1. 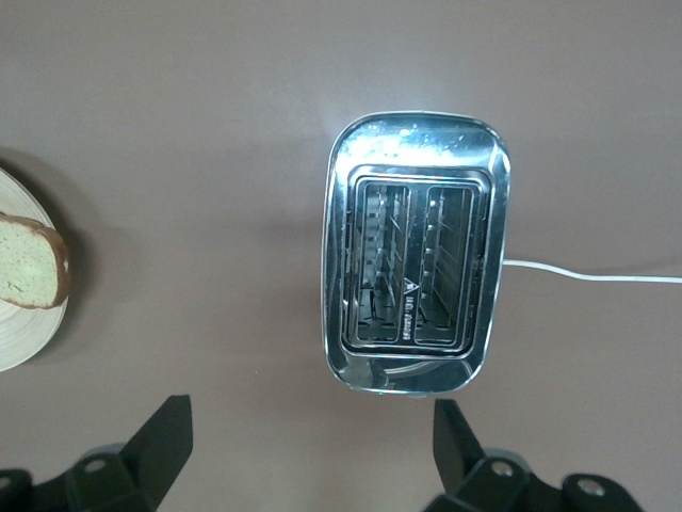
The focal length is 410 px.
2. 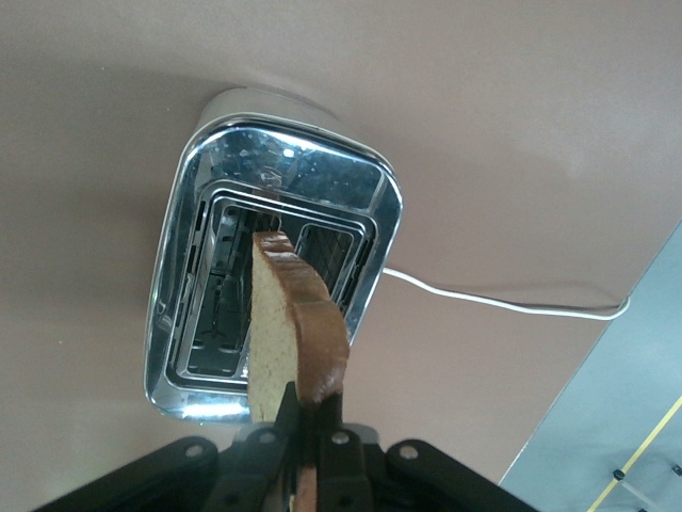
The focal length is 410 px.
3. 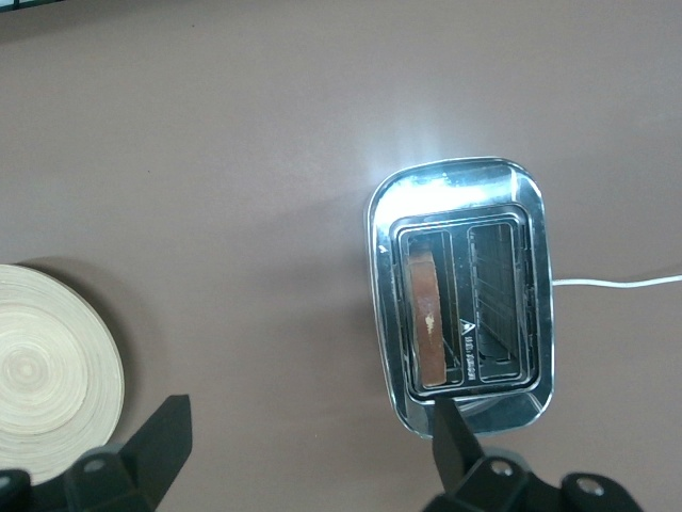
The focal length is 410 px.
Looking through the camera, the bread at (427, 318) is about 12.6 inches away.
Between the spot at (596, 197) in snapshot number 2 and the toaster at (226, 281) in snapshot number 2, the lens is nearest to the toaster at (226, 281) in snapshot number 2.
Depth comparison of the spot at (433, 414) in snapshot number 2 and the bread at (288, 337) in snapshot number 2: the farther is the spot at (433, 414) in snapshot number 2.
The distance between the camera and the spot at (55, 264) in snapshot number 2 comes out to 16.9 inches.
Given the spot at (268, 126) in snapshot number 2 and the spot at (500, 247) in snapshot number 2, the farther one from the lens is the spot at (500, 247) in snapshot number 2.
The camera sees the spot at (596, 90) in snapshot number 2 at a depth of 18.9 inches.
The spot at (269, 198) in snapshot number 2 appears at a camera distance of 10.3 inches.
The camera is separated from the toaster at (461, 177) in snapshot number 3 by 13.6 inches.
